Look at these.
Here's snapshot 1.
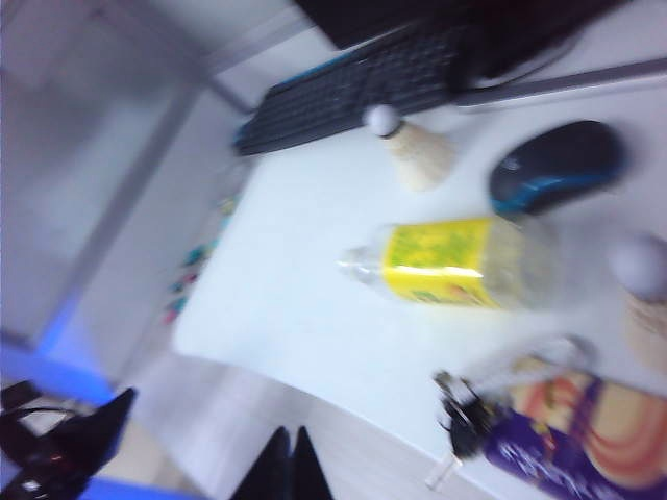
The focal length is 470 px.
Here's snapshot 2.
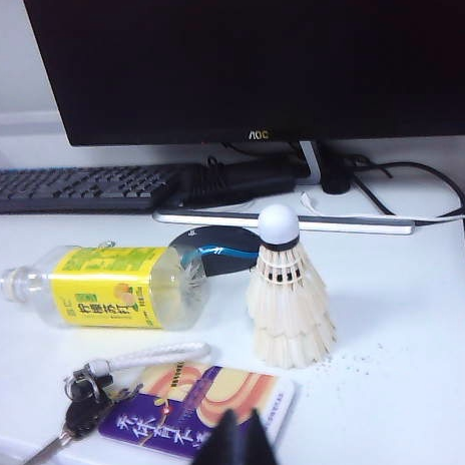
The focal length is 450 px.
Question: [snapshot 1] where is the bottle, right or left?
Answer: Right

